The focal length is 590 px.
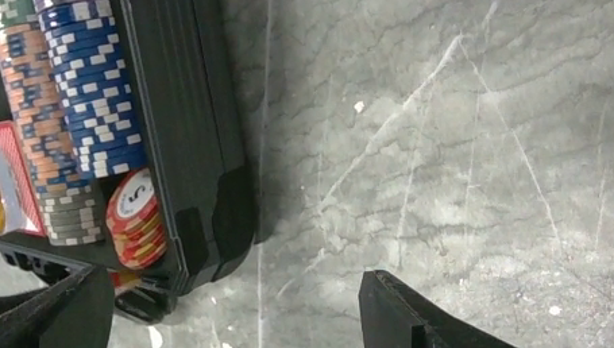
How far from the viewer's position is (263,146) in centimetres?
26.1

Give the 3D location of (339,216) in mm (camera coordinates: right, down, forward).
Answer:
(13, 18, 240)

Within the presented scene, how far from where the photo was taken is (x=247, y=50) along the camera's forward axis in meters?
0.253

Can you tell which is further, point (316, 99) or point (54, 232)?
point (54, 232)

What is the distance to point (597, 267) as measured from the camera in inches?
6.96

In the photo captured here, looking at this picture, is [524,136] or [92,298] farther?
[524,136]

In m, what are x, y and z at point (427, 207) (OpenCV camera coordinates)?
(0.042, 0.012, 0.211)

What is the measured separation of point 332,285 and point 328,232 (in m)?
0.025

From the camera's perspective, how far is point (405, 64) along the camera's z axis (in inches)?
8.01

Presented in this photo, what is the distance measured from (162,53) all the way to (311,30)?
0.058 m

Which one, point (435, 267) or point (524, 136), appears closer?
point (524, 136)

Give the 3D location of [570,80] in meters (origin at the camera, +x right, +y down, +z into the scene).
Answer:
(0.072, -0.026, 0.170)

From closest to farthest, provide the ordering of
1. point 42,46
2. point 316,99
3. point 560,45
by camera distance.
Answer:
point 560,45, point 316,99, point 42,46

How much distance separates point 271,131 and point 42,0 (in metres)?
0.105

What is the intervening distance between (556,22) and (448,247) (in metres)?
0.081

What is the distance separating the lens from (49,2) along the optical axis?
221 millimetres

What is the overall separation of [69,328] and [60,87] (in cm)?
14.5

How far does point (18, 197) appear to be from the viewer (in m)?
0.318

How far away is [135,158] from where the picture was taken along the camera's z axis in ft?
0.763

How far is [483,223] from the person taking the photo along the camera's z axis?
19.8 cm

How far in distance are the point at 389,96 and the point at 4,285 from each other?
52.8cm

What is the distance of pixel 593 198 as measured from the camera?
0.173 m

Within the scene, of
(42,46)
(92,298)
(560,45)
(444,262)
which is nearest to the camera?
(92,298)
